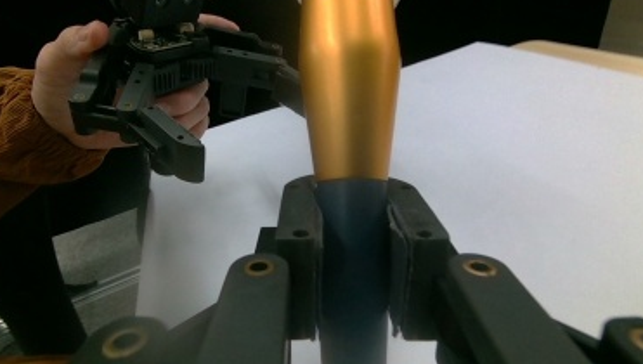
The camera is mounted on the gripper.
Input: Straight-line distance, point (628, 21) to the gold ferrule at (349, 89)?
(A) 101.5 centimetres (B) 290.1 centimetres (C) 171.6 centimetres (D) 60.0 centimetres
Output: (C) 171.6 centimetres
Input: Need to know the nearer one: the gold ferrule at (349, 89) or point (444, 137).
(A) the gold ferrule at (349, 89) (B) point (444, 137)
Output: (A) the gold ferrule at (349, 89)
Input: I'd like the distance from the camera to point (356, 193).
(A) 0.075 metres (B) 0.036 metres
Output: (A) 0.075 metres
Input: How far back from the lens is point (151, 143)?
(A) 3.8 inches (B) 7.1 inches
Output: (B) 7.1 inches
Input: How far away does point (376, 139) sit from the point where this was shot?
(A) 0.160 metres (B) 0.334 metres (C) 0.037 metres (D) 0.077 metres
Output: (D) 0.077 metres
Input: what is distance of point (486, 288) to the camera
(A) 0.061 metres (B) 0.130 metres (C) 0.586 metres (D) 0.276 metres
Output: (A) 0.061 metres
